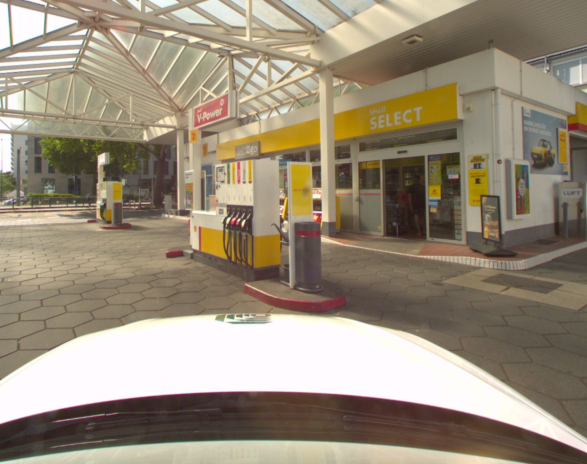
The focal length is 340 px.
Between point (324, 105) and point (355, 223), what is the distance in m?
3.61

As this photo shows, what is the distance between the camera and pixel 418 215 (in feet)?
34.5

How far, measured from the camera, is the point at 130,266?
660cm

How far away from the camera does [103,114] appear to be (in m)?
18.7

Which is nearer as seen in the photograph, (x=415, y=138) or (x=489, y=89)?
(x=489, y=89)

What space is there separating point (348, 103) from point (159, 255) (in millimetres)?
6926

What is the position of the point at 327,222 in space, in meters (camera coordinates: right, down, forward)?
(0.91, -0.31, 10.25)

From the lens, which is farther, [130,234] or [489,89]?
[130,234]

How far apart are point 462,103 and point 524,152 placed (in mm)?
2269

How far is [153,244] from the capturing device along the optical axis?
924 cm

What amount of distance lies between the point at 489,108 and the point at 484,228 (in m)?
2.55

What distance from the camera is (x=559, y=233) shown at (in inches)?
419

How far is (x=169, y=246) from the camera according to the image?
896cm

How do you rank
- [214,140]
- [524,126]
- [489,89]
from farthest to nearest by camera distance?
[214,140] > [524,126] > [489,89]

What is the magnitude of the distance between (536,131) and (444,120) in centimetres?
309

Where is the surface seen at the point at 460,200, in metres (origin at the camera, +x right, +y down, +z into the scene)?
(3.72, -0.76, 8.48)

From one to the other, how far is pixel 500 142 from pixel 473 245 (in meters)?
2.27

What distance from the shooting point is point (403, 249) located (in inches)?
347

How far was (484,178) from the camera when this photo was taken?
8.06 m

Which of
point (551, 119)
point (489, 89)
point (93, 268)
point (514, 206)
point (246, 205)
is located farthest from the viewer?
point (551, 119)

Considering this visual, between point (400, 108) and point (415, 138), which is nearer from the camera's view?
point (400, 108)

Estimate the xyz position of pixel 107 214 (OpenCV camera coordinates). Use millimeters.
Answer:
(-7991, -669, 13606)

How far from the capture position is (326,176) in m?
10.1
